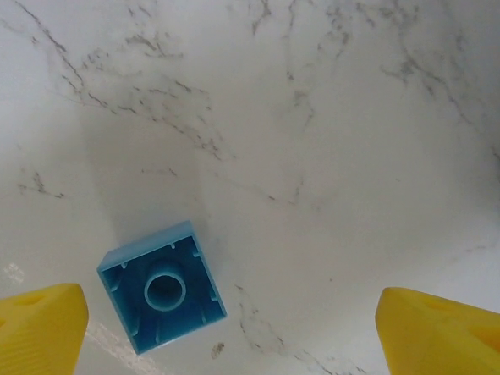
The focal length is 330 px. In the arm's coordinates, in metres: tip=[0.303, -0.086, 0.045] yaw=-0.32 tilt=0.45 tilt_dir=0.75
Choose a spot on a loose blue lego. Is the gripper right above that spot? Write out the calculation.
Loose blue lego: pixel (162, 286)
Where the gripper would land: (221, 283)
Gap right in the picture: about -0.020 m
Gap up in the picture: about -0.001 m
Picture right, in the arm's axes = (cos(yaw), sin(yaw)) = (cos(-0.32), sin(-0.32)) = (0.949, -0.315)
Picture up, in the arm's axes = (-sin(yaw), cos(yaw)) = (0.315, 0.949)
Move = gap right * picture right + gap up * picture up = -0.020 * (0.949, -0.315) + (-0.001) * (0.315, 0.949) = (-0.019, 0.005) m
Goal = tip + move = (0.303, -0.086) + (-0.019, 0.005) = (0.284, -0.081) m
Distance to move = sqrt((-0.019)^2 + 0.005^2) = 0.01965 m
Lined up (within 0.02 m)? 0.01965 < 0.02, so yes
